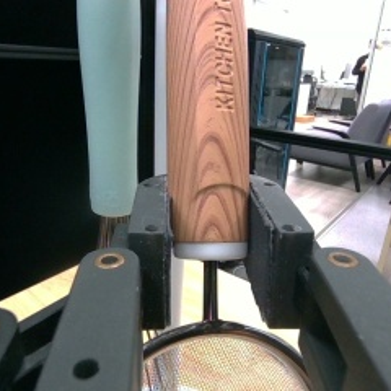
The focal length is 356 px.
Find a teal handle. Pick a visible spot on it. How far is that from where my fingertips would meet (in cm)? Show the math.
Where the fingertips would meet: pixel (212, 216), depth ≈ 11.2 cm
Teal handle: pixel (110, 106), depth ≈ 14.5 cm
Forward = object depth − fingertip depth = 14.5 − 11.2 = 3.3 cm
Right of the fingertips ≈ -3.9 cm
Down from the fingertips ≈ -4.3 cm
Distance = √(forward² + right² + down²) = √(3.3² + (-3.9)² + (-4.3)²) = 6.7 cm
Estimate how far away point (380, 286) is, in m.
0.065
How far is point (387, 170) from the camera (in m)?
3.067
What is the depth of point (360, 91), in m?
4.283
